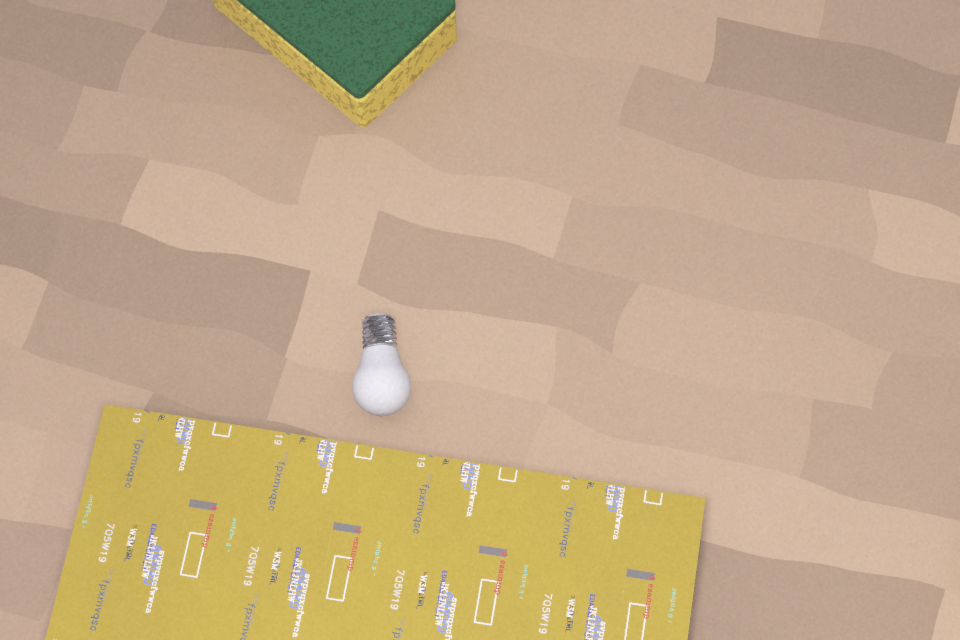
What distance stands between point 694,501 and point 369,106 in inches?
8.51

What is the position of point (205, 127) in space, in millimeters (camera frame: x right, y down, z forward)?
(-117, -82, 803)

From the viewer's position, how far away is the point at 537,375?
76.0cm

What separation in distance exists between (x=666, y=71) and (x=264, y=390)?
22.1 cm

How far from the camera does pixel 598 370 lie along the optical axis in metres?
0.760

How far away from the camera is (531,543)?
70.7 cm

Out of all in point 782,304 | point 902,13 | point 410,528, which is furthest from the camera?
point 902,13

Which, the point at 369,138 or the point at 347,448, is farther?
the point at 369,138

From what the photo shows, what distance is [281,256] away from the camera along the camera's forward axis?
0.781m

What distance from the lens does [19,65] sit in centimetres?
81.5

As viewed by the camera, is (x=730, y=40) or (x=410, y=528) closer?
(x=410, y=528)

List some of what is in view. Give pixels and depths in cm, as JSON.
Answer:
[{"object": "bulb", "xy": [380, 368], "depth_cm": 73.8}]

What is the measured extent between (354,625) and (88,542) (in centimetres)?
10.6

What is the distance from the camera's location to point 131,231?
78.6cm

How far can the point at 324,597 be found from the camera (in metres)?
0.701

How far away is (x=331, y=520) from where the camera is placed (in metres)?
0.712

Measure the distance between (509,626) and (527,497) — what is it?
0.050 meters

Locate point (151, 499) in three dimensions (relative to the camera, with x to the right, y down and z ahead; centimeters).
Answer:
(-12.5, 6.8, 71.6)
